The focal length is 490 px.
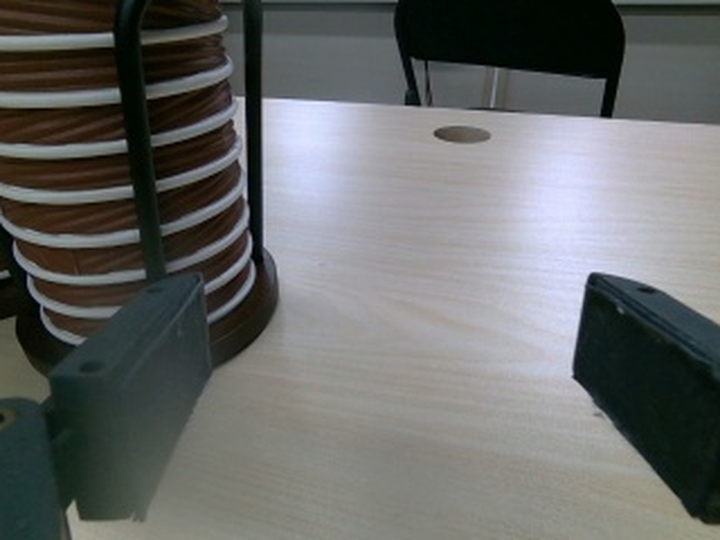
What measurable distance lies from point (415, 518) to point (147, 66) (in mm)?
148

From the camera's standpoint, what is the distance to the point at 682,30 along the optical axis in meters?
1.292

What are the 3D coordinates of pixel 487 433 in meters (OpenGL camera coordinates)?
(0.042, -0.054, -0.162)

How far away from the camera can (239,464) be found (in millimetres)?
152

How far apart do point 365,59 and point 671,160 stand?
1.320 meters

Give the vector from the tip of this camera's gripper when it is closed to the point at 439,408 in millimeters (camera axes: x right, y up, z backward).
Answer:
(22, -42, -59)

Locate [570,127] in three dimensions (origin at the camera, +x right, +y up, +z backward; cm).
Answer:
(19.3, 13.2, -45.3)

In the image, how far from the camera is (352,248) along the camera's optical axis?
0.266m

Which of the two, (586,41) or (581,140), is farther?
(586,41)

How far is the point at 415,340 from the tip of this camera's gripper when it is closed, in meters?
0.094

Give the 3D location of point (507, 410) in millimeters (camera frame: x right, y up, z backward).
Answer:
(51, -49, -171)

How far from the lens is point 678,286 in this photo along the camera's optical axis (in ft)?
0.771

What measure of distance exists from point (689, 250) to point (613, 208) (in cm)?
5.6

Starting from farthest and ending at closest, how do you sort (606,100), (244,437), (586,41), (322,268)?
(606,100) → (586,41) → (322,268) → (244,437)

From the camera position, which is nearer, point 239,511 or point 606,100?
point 239,511

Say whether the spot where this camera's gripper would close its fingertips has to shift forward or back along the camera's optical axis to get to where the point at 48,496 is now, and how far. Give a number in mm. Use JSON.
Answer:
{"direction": "back", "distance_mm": 63}

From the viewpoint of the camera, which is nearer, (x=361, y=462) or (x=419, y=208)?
(x=361, y=462)

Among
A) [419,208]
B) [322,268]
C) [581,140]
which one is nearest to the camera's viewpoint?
[322,268]

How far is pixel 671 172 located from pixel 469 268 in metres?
0.217

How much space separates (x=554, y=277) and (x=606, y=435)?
0.312 ft

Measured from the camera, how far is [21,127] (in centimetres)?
13.4

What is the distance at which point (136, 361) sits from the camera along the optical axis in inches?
2.80

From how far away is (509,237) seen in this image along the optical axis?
27.6cm

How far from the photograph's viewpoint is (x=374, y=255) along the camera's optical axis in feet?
0.854

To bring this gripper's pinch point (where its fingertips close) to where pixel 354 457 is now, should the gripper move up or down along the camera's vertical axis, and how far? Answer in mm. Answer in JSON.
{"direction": "down", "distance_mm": 53}

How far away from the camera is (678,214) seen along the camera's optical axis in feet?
0.984

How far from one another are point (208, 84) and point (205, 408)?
0.109 m
